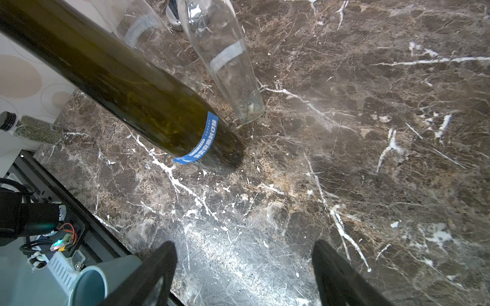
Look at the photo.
The end effector points straight at the green bottle at pixel (126,87) after shifting 9.3 centimeters left and 7.0 centimeters up.
Ignoring sideways offset, the green bottle at pixel (126,87) is ahead of the fingertips along the gripper's axis by 7.7 centimeters.
